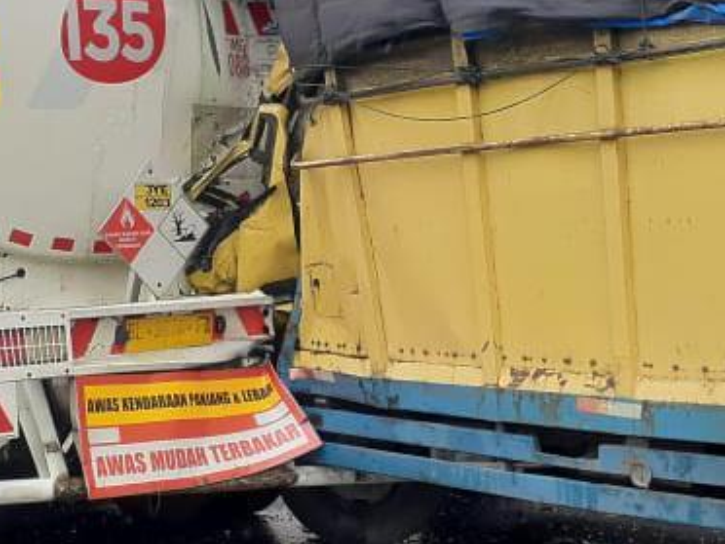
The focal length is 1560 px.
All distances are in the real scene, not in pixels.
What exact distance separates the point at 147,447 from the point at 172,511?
1498mm

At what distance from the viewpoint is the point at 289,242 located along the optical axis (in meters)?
6.32

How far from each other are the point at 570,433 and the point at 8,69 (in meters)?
2.63

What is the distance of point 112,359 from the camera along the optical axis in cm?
605

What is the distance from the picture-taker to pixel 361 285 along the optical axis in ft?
19.1

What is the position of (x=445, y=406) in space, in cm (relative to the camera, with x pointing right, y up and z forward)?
(29, -47, 555)

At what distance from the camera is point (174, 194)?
263 inches

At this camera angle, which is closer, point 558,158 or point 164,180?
point 558,158

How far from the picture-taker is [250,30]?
6.92 meters

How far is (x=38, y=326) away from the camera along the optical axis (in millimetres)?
5855

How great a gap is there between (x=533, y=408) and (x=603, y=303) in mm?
456

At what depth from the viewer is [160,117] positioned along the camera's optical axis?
262 inches

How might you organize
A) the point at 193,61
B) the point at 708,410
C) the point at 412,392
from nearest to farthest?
the point at 708,410 < the point at 412,392 < the point at 193,61

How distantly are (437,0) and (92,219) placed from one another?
196cm

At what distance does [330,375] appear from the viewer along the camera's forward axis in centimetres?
603

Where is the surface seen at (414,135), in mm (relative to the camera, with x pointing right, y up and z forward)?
(183, 485, 5535)

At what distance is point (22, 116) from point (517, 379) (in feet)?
7.65

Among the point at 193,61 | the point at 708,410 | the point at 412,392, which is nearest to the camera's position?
the point at 708,410

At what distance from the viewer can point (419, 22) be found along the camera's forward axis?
536 centimetres

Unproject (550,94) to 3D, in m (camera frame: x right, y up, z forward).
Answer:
(0.61, 0.57, 5.05)

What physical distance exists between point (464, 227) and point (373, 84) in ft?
2.25

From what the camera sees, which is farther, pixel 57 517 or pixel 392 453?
pixel 57 517

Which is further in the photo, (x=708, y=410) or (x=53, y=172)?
(x=53, y=172)
